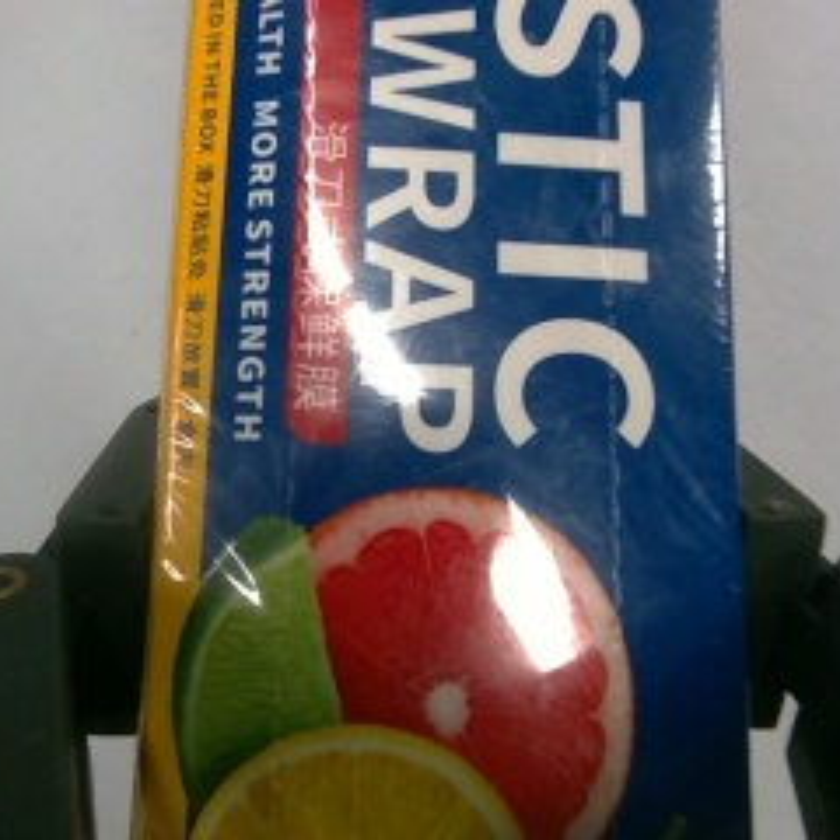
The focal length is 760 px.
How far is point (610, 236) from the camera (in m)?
0.074
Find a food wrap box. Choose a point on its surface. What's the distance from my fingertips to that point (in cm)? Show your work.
Where the fingertips would meet: pixel (422, 478), depth ≈ 11.2 cm
Food wrap box: pixel (449, 642), depth ≈ 6.8 cm
Ahead = object depth − fingertip depth = 6.8 − 11.2 = -4.4 cm
Right of the fingertips ≈ -0.1 cm
Down from the fingertips ≈ 1.1 cm
Distance = √(ahead² + right² + down²) = √((-4.4)² + (-0.1)² + 1.1²) = 4.5 cm
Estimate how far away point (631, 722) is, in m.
0.067
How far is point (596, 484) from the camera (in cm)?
7.0
